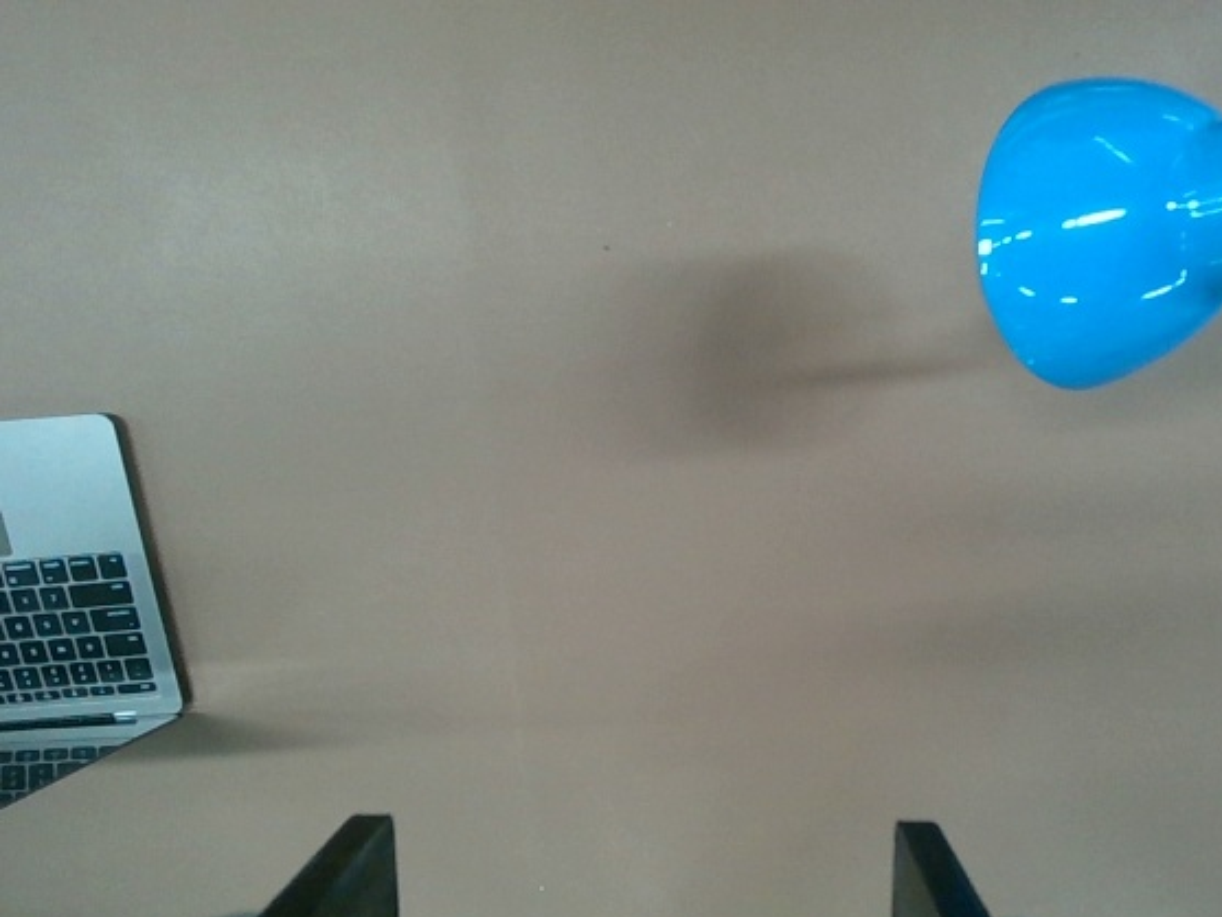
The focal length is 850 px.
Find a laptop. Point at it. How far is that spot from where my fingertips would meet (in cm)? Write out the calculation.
Where the fingertips would meet: at (651, 839), depth ~ 16.4 cm
Laptop: at (91, 657), depth ~ 57.7 cm
Forward = object depth - fingertip depth = 57.7 - 16.4 = 41.3 cm
Right of the fingertips ~ -41.2 cm
Down from the fingertips ~ 2.8 cm
Straight-line distance = sqrt(forward**2 + right**2 + down**2) = sqrt(41.3**2 + (-41.2)**2 + 2.8**2) = 58.4 cm
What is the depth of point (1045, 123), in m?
0.298
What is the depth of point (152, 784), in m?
0.611
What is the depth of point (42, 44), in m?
0.494
